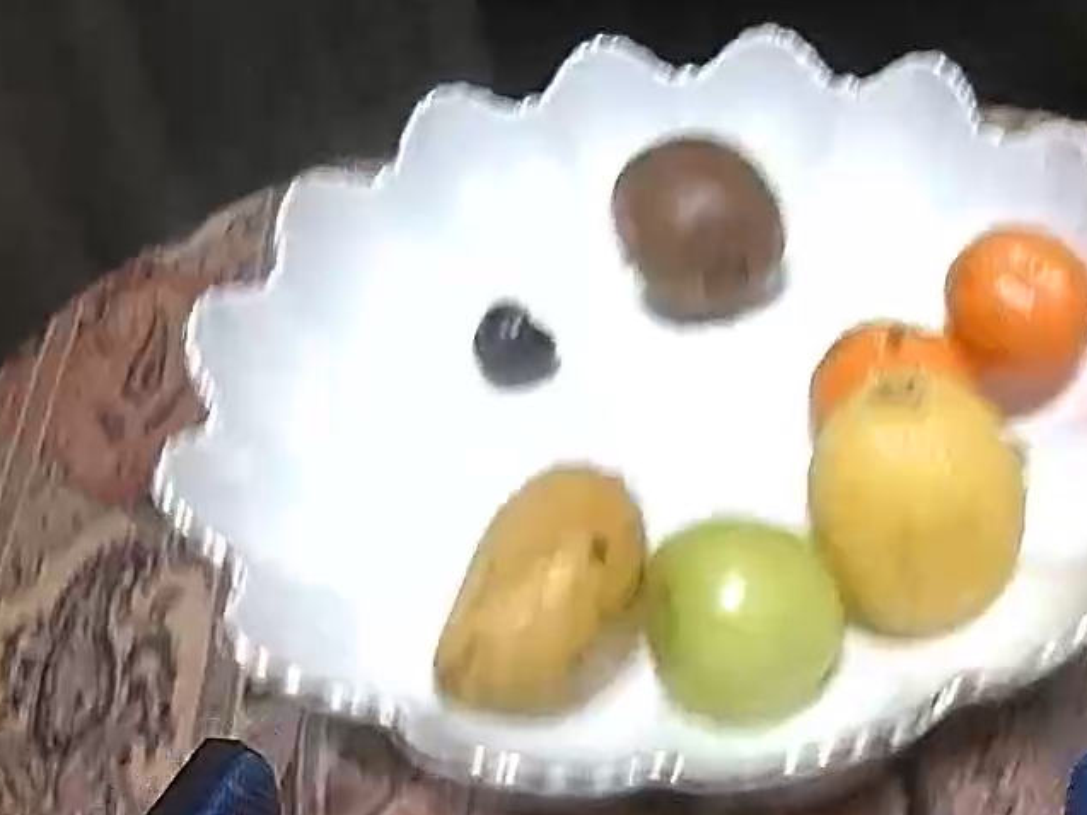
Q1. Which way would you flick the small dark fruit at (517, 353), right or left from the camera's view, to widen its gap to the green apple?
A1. left

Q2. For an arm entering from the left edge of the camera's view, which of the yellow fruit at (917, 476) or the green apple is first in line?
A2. the green apple

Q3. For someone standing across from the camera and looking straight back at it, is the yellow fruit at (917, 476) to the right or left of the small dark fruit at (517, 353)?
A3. left

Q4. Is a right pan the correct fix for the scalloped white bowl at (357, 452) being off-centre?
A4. no

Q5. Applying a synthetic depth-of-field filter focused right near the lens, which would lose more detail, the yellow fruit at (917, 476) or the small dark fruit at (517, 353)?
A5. the small dark fruit

